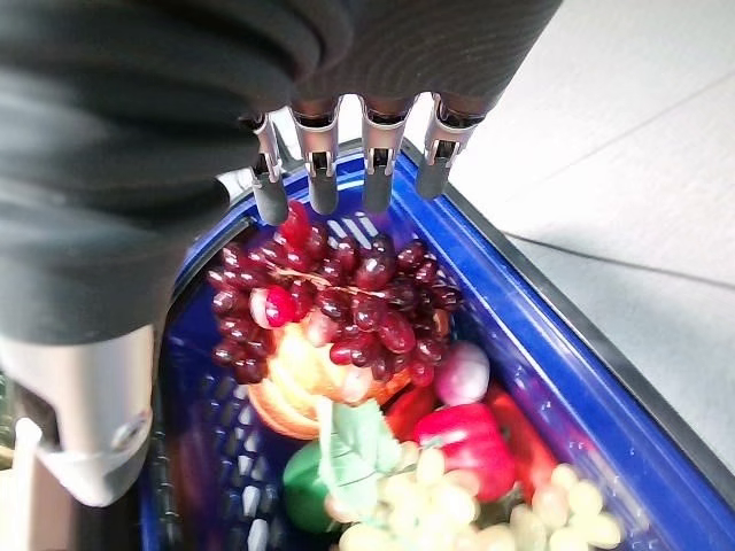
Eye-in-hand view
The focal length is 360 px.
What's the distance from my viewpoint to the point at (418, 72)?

7.4 cm.

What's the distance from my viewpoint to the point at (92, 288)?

5.4 cm.

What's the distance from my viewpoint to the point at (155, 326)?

7.6 cm.

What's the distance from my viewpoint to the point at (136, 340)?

7.2 cm.

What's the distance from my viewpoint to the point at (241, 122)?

6.2 cm.

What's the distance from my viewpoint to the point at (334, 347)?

23.3 cm.

